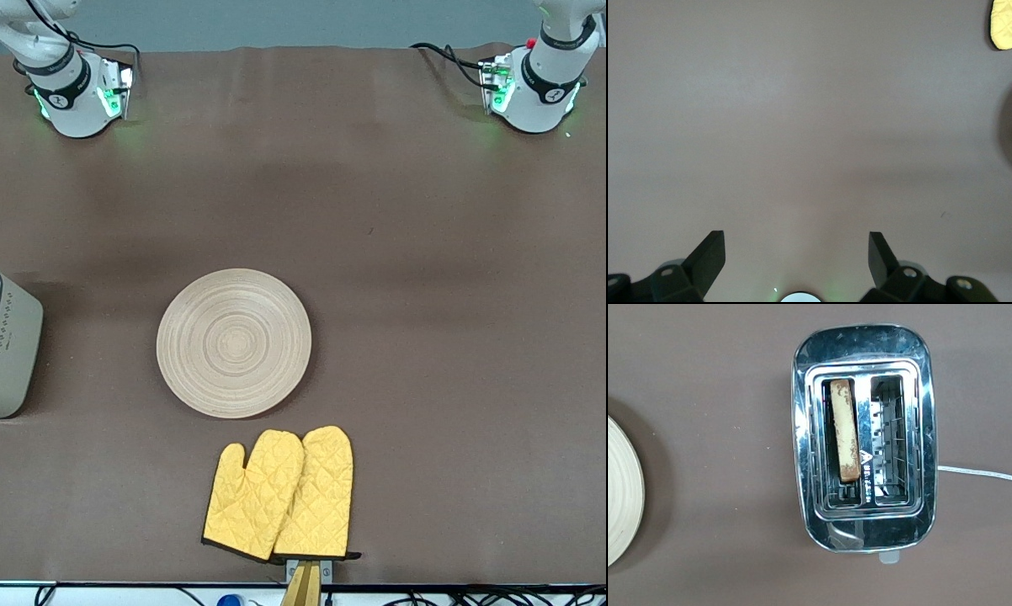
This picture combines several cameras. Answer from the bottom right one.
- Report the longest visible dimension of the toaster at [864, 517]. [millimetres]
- Roughly 247 mm.
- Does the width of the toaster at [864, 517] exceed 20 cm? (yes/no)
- No.
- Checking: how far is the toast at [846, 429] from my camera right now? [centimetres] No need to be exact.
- Roughly 42 cm.
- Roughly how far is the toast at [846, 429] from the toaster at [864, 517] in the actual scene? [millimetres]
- Roughly 99 mm.
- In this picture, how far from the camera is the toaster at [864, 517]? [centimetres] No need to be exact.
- Roughly 43 cm.
